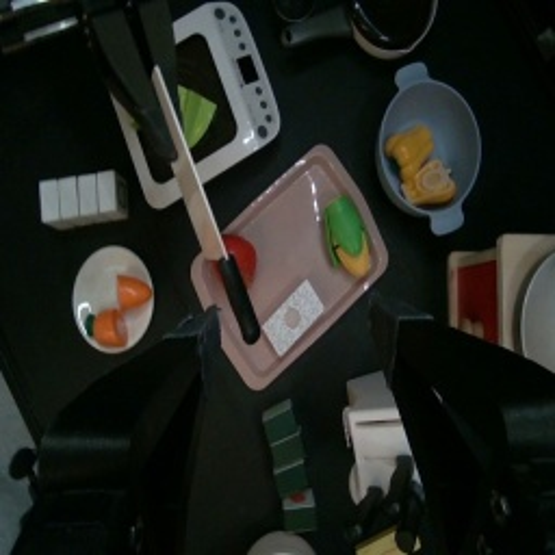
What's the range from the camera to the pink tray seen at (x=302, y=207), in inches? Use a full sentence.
The estimated depth of the pink tray seen at (x=302, y=207) from the camera is 17 inches.

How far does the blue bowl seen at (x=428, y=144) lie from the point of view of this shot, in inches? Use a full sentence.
Relative to the camera, the blue bowl seen at (x=428, y=144) sits at a depth of 16 inches.

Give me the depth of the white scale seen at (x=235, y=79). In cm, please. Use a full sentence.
Measured from the camera, the white scale seen at (x=235, y=79) is 41 centimetres away.

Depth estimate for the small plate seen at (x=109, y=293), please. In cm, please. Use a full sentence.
Measured from the camera, the small plate seen at (x=109, y=293) is 43 centimetres away.

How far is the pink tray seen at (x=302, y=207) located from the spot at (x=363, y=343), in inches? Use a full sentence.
A string stretched from the pink tray seen at (x=302, y=207) to the spot at (x=363, y=343) would measure 6 inches.

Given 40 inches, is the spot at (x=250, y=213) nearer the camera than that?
yes

